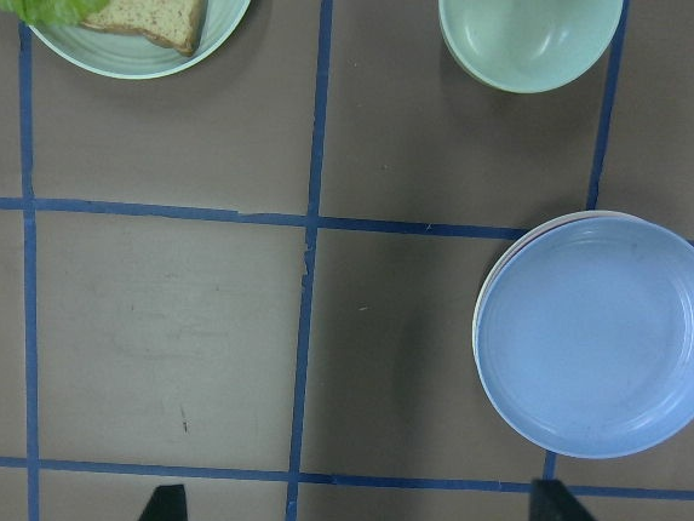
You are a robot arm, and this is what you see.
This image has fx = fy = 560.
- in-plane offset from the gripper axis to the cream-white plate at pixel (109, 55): Left by 17.6 cm and up by 21.8 cm.
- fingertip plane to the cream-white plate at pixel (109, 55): 31.7 cm.
